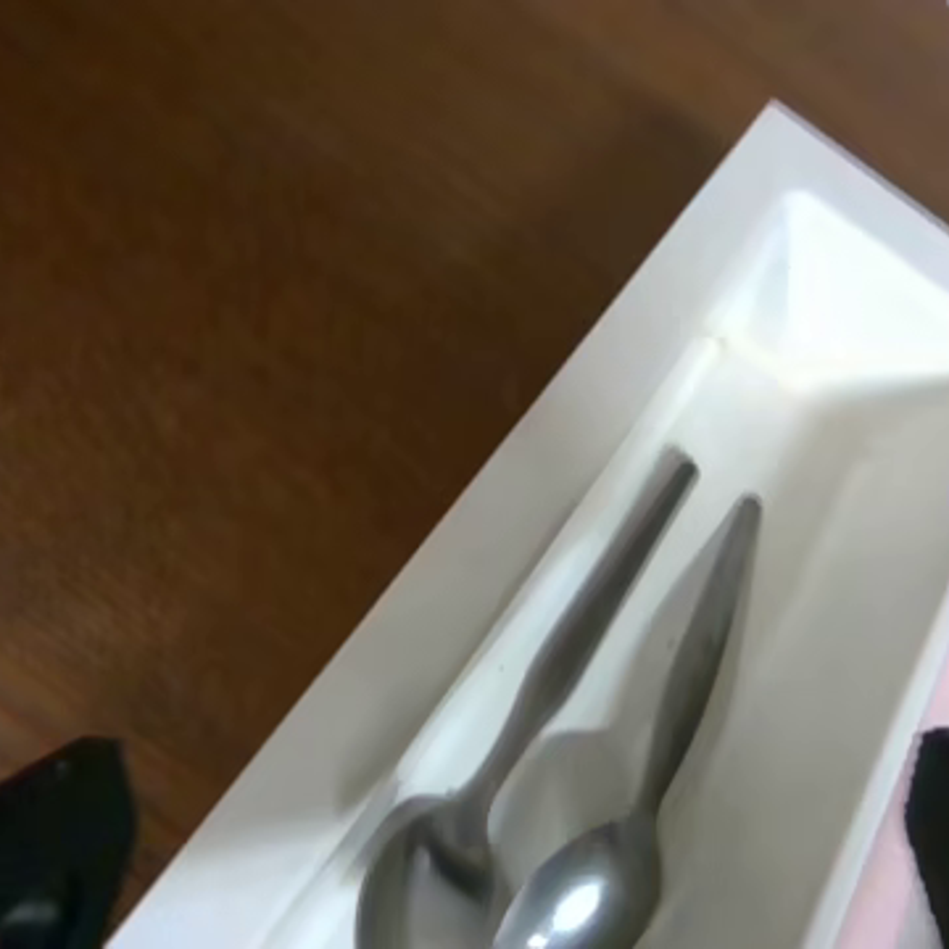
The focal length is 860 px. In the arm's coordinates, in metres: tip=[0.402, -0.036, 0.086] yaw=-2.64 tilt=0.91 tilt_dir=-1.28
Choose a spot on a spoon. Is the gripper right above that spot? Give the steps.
Spoon: pixel (586, 905)
Going straight down, the gripper lands at: (406, 819)
Gap right in the image ≈ 0.035 m
Gap up in the image ≈ -0.016 m
Image right, in the arm's axes = (cos(yaw), sin(yaw)) = (cos(-2.64), sin(-2.64)) = (-0.877, -0.481)
Image up, in the arm's axes = (-sin(yaw), cos(yaw)) = (0.481, -0.877)
Move = gap right × image right + gap up × image up = 0.035 × (-0.877, -0.481) + (-0.016) × (0.481, -0.877) = (-0.038, -0.003) m
New position = tip + move = (0.402, -0.036) + (-0.038, -0.003) = (0.364, -0.039) m
Distance to move = √((-0.038)² + (-0.003)²) = 0.038 m
Lined up (within 0.02 m)? 0.038 ≥ 0.02, so no
